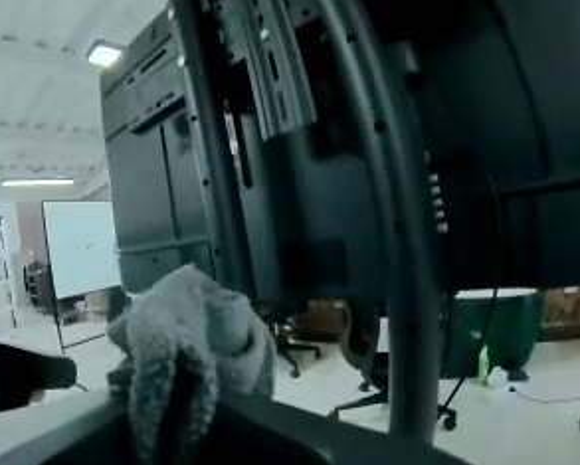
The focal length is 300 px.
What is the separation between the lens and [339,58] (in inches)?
12.16

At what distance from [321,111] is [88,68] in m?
2.73

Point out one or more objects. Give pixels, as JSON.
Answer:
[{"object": "grey cloth", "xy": [179, 363]}]

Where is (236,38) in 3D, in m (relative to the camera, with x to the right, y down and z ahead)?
(-0.060, -0.288, 0.403)

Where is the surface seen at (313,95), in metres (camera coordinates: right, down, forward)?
(0.041, -0.189, 0.419)

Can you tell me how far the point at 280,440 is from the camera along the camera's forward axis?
69mm

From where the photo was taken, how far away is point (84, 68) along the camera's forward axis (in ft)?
6.62

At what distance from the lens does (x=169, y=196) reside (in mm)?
622

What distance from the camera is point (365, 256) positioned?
0.41 metres

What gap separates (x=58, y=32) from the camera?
1589 mm

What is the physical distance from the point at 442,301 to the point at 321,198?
0.659 feet

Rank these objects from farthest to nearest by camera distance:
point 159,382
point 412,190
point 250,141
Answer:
point 250,141
point 412,190
point 159,382

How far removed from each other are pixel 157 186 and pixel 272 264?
354 millimetres

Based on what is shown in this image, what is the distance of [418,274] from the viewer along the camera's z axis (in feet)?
0.97

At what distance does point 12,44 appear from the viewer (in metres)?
1.41

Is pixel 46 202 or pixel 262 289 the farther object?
pixel 46 202

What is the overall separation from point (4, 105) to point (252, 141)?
11.382ft

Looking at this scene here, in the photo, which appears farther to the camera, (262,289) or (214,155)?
(262,289)
